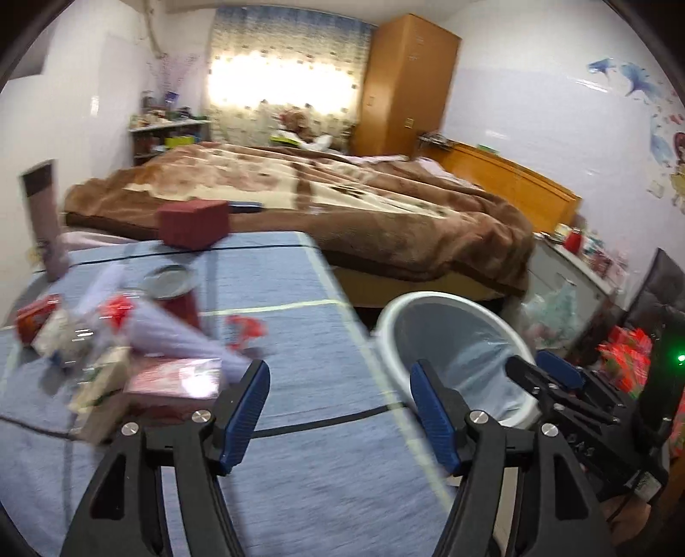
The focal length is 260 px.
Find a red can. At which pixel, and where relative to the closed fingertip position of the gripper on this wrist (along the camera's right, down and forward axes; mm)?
[176,296], offset (-130, -34, 52)

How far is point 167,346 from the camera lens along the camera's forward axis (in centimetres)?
16.5

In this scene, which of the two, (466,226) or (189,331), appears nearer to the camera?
(189,331)

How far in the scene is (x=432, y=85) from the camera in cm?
157.6

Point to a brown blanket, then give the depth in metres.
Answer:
(343, 193), 0.899 metres

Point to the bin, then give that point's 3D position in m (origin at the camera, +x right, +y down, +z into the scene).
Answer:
(398,317), at (0.084, 0.031, 0.364)

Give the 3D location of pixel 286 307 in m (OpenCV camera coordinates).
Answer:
(-0.063, 0.014, 0.315)

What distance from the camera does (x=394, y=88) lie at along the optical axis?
1555 mm

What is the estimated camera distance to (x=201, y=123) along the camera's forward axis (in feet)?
5.460

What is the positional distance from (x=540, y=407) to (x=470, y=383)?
28.2 centimetres

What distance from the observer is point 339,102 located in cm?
210.5

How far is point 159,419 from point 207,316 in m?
0.137

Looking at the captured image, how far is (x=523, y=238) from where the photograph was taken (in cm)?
83.8

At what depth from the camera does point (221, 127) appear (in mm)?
1940

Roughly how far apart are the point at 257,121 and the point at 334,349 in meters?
2.623

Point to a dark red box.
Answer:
[193, 223]

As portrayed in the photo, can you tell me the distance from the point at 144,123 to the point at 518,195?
2.851m

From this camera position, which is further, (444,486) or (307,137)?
(307,137)

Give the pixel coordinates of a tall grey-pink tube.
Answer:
(45, 219)

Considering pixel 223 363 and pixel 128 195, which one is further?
pixel 128 195

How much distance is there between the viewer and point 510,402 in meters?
0.284

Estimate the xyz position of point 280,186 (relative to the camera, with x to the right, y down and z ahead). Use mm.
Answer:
(-210, -391, 876)
